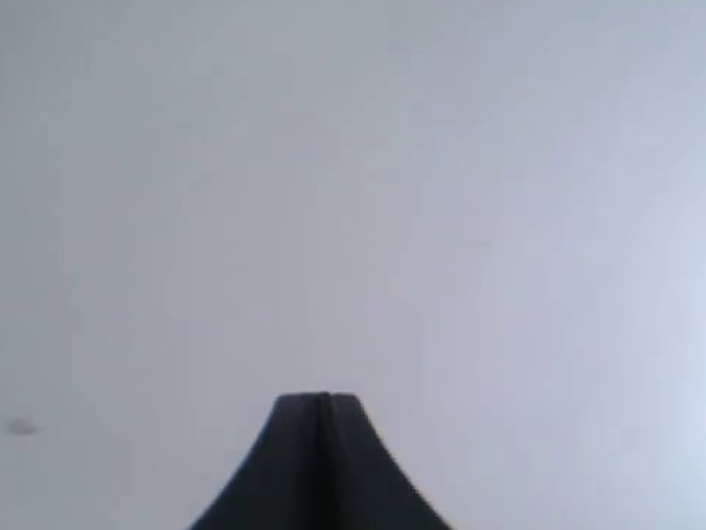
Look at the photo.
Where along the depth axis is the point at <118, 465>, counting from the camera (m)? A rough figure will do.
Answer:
approx. 0.69 metres
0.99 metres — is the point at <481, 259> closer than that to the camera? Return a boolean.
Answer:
true
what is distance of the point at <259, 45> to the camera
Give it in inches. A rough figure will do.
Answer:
approx. 24 inches
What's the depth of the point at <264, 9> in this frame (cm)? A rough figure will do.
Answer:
approx. 60 centimetres
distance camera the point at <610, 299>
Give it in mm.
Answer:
approx. 789 millimetres
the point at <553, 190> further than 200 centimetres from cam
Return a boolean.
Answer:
false
